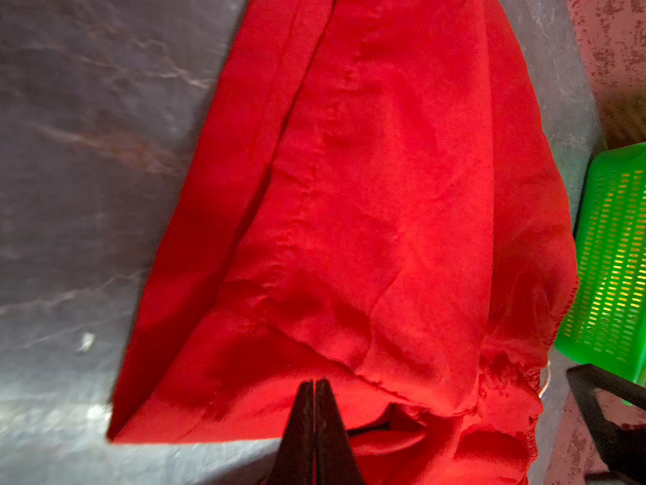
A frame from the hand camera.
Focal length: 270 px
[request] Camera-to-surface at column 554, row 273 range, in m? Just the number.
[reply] 0.330
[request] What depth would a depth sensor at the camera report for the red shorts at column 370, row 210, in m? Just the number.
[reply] 0.138
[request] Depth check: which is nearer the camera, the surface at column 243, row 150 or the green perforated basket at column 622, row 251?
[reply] surface at column 243, row 150
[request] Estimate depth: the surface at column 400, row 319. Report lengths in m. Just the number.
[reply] 0.148
